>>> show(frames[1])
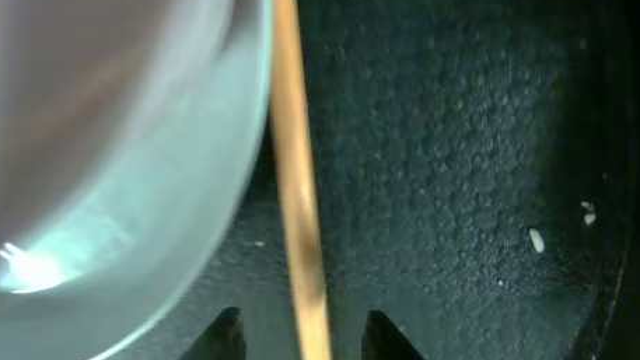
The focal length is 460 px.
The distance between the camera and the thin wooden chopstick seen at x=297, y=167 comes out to 4.0 inches.
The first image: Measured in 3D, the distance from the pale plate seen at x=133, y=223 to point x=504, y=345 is 3.9 inches.
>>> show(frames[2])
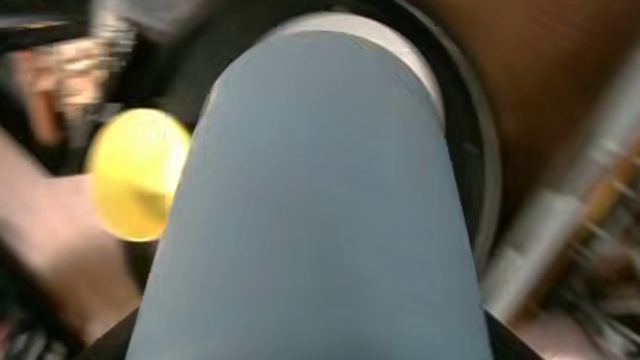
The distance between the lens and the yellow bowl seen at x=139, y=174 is 17.9 inches.
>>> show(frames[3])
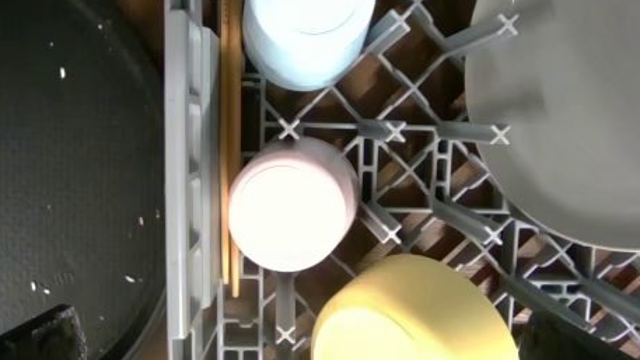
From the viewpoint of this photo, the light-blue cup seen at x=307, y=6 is 7.8 inches away.
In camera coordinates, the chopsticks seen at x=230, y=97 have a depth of 11.2 inches.
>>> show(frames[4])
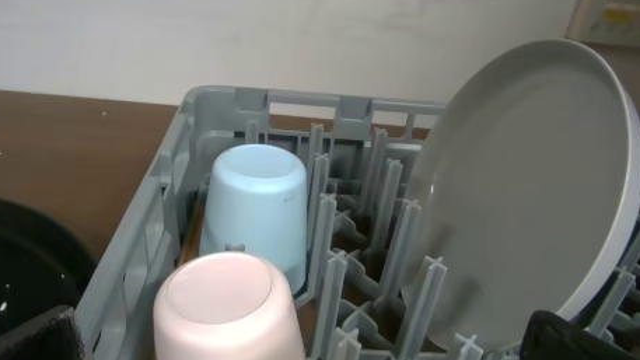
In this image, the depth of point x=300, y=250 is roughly 11.5 inches.
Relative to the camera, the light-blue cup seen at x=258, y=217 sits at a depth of 10.2 inches.
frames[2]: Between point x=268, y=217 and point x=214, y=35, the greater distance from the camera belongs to point x=214, y=35.
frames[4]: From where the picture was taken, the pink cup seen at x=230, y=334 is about 6.7 inches away.
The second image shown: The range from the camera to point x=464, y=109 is 13.9 inches.
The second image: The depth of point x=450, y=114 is 14.1 inches.
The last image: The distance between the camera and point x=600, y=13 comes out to 20.6 inches.
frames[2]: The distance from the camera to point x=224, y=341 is 2.4 inches.
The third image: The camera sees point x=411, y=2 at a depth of 11.4 inches.
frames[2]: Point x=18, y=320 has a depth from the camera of 19.1 inches.
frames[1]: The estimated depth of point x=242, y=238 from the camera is 4.6 inches.
